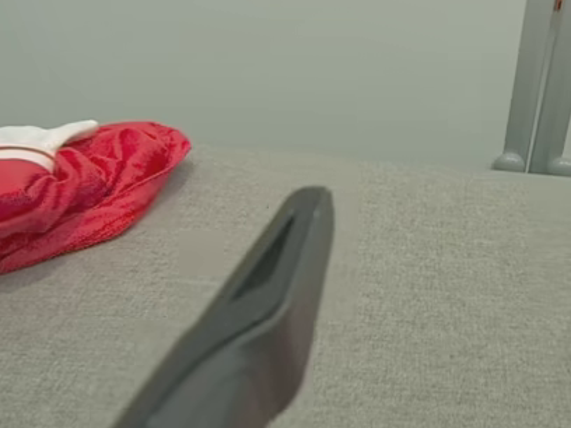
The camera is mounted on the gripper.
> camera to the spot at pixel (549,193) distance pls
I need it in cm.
44.3 centimetres
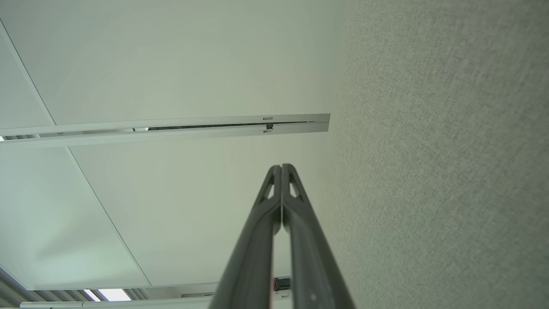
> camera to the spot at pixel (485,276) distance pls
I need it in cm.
12.4 centimetres
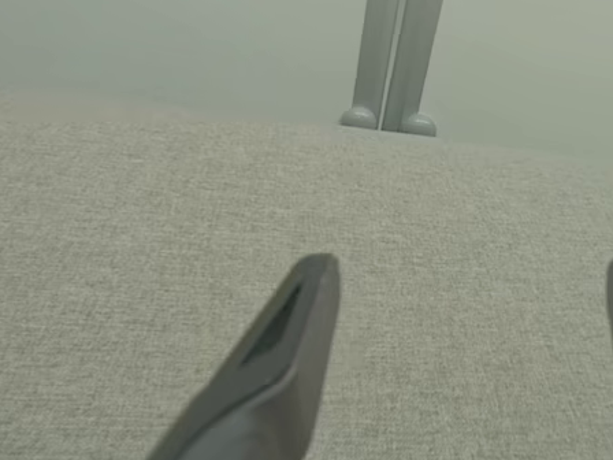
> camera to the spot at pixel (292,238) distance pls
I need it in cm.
29.4 centimetres
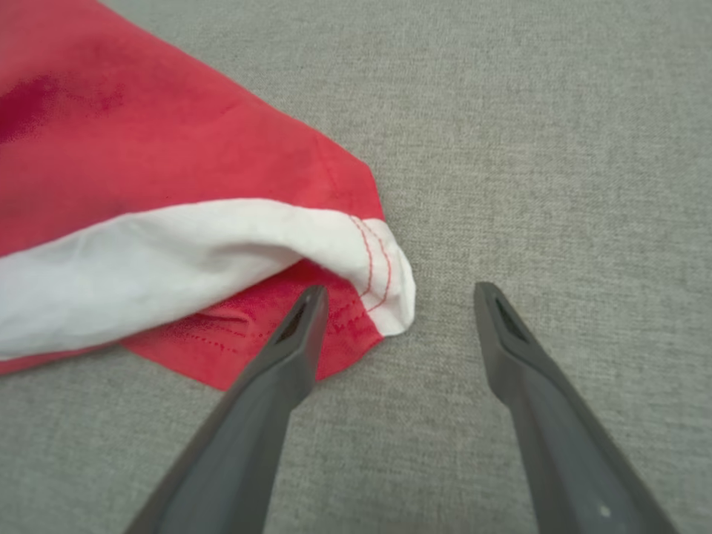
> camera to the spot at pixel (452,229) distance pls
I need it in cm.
12.1 centimetres
